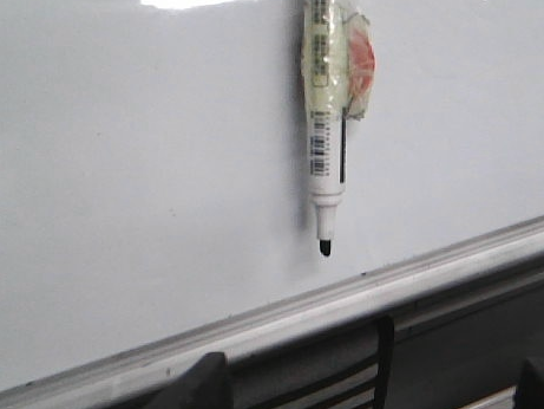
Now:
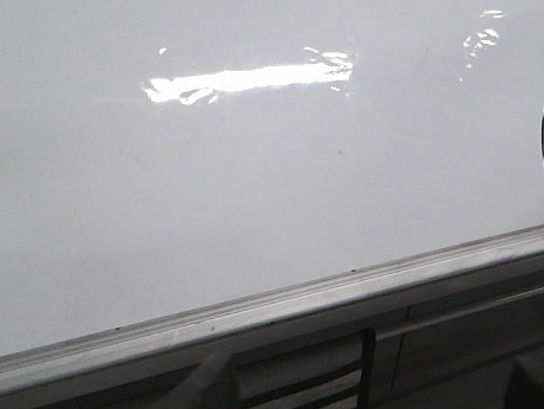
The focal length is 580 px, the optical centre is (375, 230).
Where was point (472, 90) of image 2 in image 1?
[530, 4]
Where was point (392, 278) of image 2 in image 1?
[417, 280]
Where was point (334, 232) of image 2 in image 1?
[334, 225]
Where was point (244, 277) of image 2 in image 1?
[209, 297]
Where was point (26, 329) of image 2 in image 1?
out of view
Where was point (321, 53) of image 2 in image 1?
out of view
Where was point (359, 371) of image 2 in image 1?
[375, 366]
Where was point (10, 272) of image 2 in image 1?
out of view
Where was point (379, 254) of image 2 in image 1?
[398, 249]
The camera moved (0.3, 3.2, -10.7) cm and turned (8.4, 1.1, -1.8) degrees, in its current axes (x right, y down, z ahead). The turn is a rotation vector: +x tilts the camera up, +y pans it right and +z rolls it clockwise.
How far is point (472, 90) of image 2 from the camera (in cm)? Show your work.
Match in image 1: (530, 4)
Lens distortion: small
Without the rotation = (530, 4) rotated by (-8.4, -1.1, 1.8) degrees = (517, 103)
Parallax in x = 517 − 472 = 45 px
Pixels from centre = 517 − 375 = 142 px
Depth = (focal length × move right − pixels from centre × move ahead) / parallax = (580 × 0.3 − 142 × (-10.7)) / 45 = (174 − (-1519.4)) / 45 = 1693.4 / 45 = 37.6 cm
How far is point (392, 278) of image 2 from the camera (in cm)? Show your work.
Match in image 1: (417, 280)
Lens distortion: small
Without the rotation = (417, 280) rotated by (-8.4, -1.1, 1.8) degrees = (404, 368)
Parallax in y = 368 − 278 = 90 px
Pixels from centre = 368 − 230 = 138 px
Depth = (focal length × move down − pixels from centre × move ahead) / parallax = (580 × 3.2 − 138 × (-10.7)) / 90 = (1856 − (-1476.6)) / 90 = 3332.6 / 90 = 37.0 cm
